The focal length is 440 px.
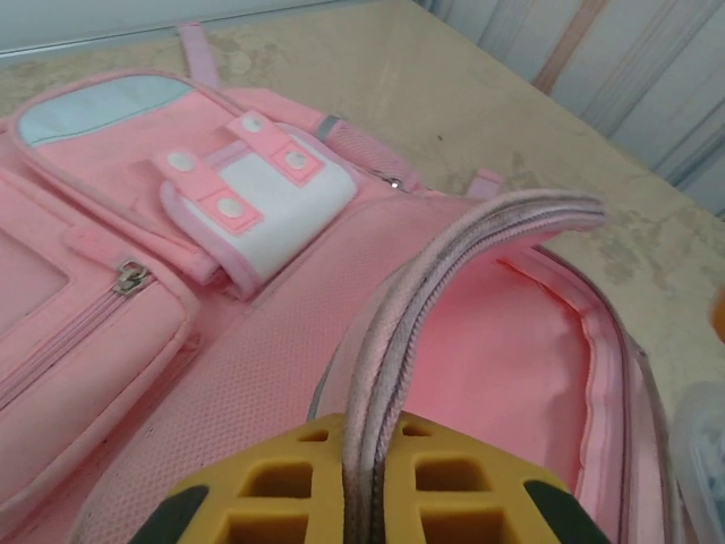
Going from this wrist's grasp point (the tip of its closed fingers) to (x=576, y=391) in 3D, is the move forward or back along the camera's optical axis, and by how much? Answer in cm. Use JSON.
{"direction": "forward", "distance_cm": 10.7}

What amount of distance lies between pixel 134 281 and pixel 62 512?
99 millimetres

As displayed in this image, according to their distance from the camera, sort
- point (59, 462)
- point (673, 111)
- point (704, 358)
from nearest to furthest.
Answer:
point (59, 462) → point (704, 358) → point (673, 111)

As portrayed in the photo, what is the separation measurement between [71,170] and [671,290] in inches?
18.93

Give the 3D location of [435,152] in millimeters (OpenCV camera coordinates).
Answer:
(77, -116, 440)

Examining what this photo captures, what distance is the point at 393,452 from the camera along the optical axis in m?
0.07

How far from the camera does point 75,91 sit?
25.5 centimetres

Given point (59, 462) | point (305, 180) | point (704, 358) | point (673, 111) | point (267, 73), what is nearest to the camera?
point (59, 462)

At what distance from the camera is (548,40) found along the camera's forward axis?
23.70 inches

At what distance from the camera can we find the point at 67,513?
0.18 m

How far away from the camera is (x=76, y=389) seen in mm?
183

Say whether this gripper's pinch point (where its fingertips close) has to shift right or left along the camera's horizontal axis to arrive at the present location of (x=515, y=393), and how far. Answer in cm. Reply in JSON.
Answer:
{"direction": "right", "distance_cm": 7.4}

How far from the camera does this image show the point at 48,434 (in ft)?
0.57

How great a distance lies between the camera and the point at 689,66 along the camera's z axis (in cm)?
51.0

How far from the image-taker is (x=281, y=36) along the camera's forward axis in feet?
1.63

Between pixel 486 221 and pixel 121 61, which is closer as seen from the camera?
pixel 486 221

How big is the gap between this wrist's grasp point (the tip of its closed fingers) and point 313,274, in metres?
0.12

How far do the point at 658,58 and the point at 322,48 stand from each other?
0.40 metres

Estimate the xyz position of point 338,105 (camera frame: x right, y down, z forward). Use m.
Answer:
(-0.020, -0.165, 0.447)

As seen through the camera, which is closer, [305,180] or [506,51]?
[305,180]

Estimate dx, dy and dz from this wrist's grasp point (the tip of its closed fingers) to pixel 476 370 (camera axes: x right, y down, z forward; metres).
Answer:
(0.056, 0.014, 0.116)

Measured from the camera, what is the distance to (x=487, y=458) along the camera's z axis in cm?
6.9

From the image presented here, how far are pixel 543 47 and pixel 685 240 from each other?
330 mm

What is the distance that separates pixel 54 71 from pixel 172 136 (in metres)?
0.21

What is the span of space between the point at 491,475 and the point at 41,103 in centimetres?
29.6

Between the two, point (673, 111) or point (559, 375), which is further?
point (673, 111)

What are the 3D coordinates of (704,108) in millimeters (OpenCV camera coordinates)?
(409, -190, 516)
